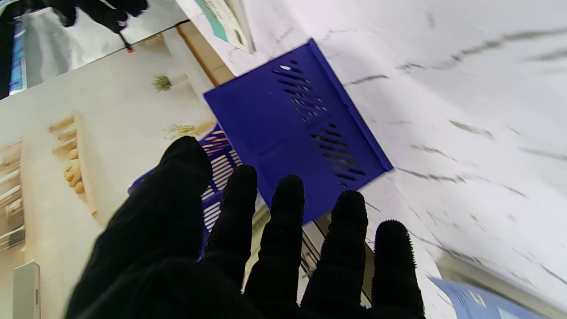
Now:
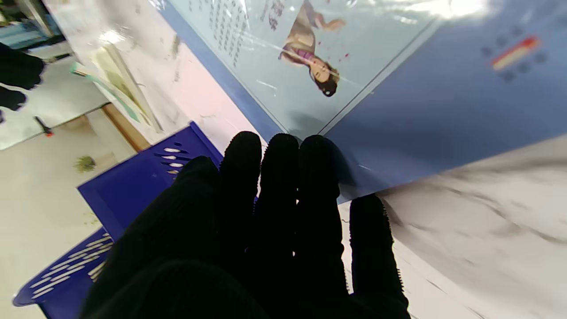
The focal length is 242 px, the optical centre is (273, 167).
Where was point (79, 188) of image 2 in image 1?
[204, 94]
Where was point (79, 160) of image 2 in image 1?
[156, 78]
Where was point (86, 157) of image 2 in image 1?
[163, 76]
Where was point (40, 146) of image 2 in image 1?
[122, 61]
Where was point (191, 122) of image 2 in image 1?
[310, 39]
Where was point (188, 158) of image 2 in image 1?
[305, 79]
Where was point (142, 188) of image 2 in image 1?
[260, 103]
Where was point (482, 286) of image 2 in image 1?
out of view
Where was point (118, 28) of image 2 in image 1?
out of view
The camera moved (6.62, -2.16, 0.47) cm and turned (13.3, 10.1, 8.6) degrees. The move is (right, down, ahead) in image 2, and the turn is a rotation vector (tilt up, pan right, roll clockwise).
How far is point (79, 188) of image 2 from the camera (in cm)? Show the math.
Same point in image 1: (204, 94)
Lens distortion: small
With the camera's turn undone = (204, 94) rotated by (-13.3, -10.1, -8.6) degrees = (152, 164)
Parallax in x = 152 − 79 = 73 px
Pixels from centre = 152 − 273 = -121 px
Depth = (focal length × move right − pixels from centre × move ahead) ÷ parallax = (242 × 6.62 − (-121) × 0.47) ÷ 73 = (1602.04 − (-56.87)) ÷ 73 = 1658.91 ÷ 73 = 22.7 cm
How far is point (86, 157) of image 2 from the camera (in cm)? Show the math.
Same point in image 1: (163, 76)
Lens distortion: small
With the camera's turn undone = (163, 76) rotated by (-13.3, -10.1, -8.6) degrees = (105, 151)
Parallax in x = 105 − 86 = 19 px
Pixels from centre = 105 − 273 = -168 px
Depth = (focal length × move right − pixels from centre × move ahead) ÷ parallax = (242 × 6.62 − (-168) × 0.47) ÷ 19 = (1602.04 − (-78.96)) ÷ 19 = 1681 ÷ 19 = 88.5 cm
